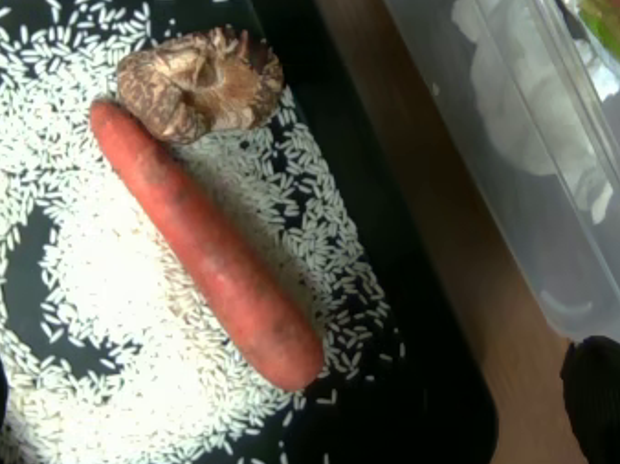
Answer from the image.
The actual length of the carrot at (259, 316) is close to 0.136 m.
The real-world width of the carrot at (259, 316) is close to 0.023 m.
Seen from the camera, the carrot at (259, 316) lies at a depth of 0.223 m.
